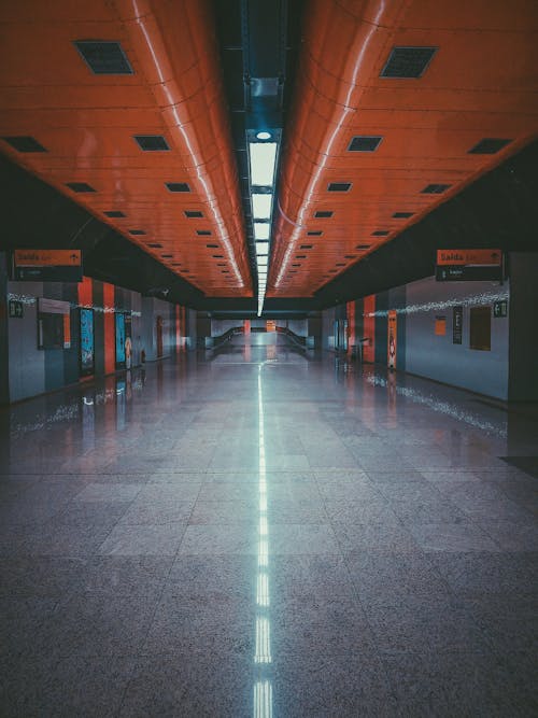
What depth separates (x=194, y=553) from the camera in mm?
3277

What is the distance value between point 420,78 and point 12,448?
6476 millimetres

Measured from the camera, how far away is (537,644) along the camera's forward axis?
91.3 inches

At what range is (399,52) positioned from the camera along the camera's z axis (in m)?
3.81

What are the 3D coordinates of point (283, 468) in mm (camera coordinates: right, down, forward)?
(165, 1246, 5316)

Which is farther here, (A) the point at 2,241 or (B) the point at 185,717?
(A) the point at 2,241

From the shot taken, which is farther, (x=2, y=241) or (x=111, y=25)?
(x=2, y=241)

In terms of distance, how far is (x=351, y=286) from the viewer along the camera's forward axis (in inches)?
908

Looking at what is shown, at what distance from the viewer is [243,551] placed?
3.30 m

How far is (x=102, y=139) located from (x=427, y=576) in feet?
19.1

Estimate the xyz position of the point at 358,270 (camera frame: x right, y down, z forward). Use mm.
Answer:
(3663, -3598, 19094)

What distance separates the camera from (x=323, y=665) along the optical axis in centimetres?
216

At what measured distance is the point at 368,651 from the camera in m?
2.26

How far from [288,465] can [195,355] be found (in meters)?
25.7

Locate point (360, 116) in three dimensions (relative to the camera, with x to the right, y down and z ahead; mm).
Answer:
(978, -2573, 4977)

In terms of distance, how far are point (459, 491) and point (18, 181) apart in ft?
24.7

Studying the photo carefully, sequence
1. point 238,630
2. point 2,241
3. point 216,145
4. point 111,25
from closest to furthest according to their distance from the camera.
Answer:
point 238,630
point 111,25
point 216,145
point 2,241

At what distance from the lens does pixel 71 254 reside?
9.57m

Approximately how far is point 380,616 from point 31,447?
543cm

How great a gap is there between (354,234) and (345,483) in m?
8.61

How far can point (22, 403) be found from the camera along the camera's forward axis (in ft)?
35.4

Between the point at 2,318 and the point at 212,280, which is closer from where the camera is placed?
the point at 2,318

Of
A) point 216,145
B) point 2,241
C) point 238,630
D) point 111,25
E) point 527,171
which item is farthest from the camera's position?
point 2,241
